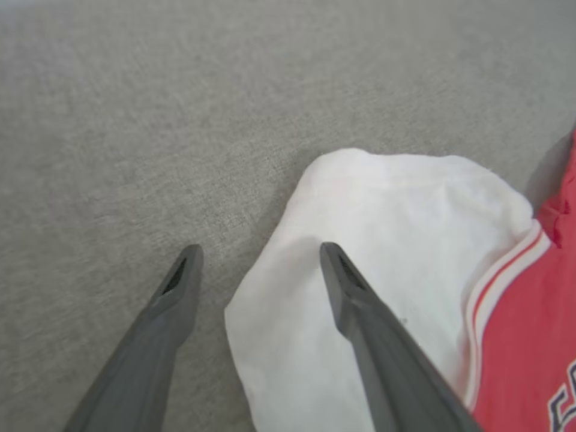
How far off is the sleeve located at (390, 240) from whoever took this picture? Reply in plain English.
Answer: It's about 5.9 in away.
Depth of the spot at (39, 170) from the viewer? Reply in plain English.
Answer: Approximately 4.1 in.
Judging by depth only, is the spot at (64, 163) nearer to the viewer than the spot at (439, 206)? Answer yes or no.
Answer: Yes.
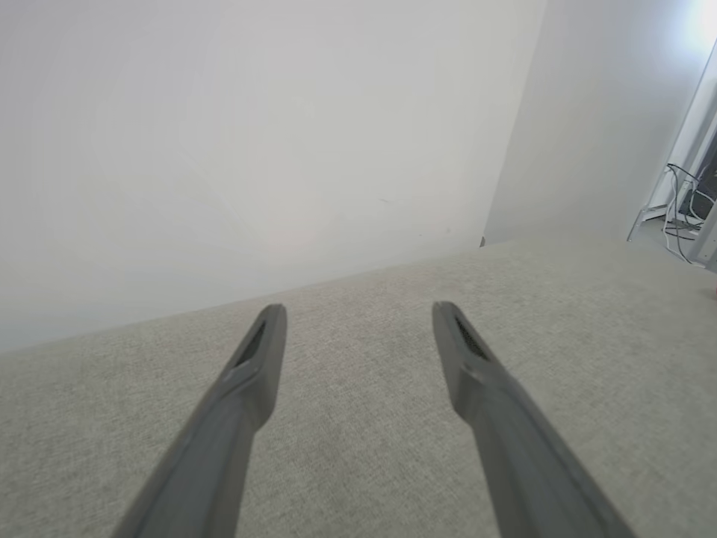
How far off is the spot at (703, 407) from whoever took this picture? Reply in plain English.
Answer: It's about 8.6 in away.
Depth of the spot at (210, 176) from the viewer? Reply in plain English.
Answer: Approximately 15.4 in.
Judging by depth only, is the spot at (95, 189) nearer to the viewer than the spot at (301, 206)? Answer yes or no.
Answer: Yes.
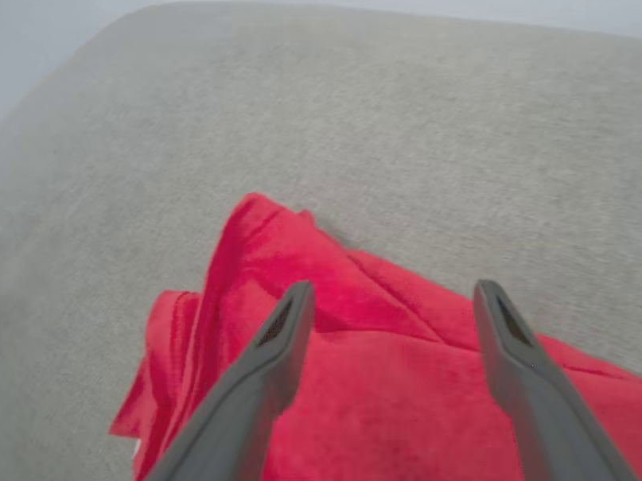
How far off is the spot at (535, 269) from whoever took this picture? Reply in plain English.
Answer: It's about 7.2 in away.
Depth of the red cloth located at (393, 416) from the viewer? Reply in plain English.
Answer: Approximately 6.7 in.
Judging by depth only, is the spot at (550, 462) nearer to the viewer than the spot at (549, 326)? Answer yes or no.
Answer: Yes.
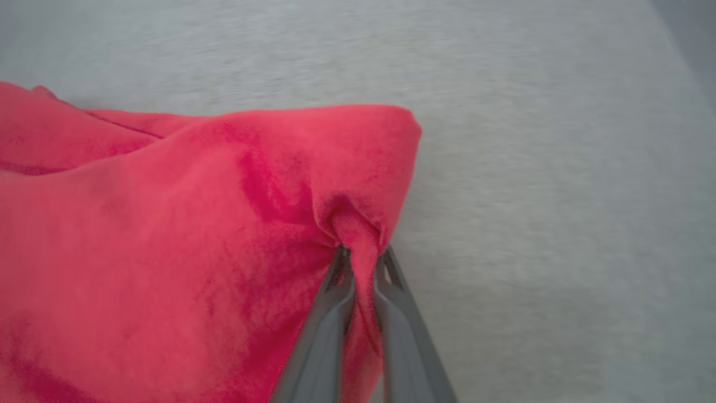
How far off is the spot at (467, 149) from whoever took this picture? Reply in plain English.
Answer: It's about 5.7 in away.
Depth of the spot at (592, 168) from the viewer? Reply in plain English.
Answer: Approximately 5.4 in.
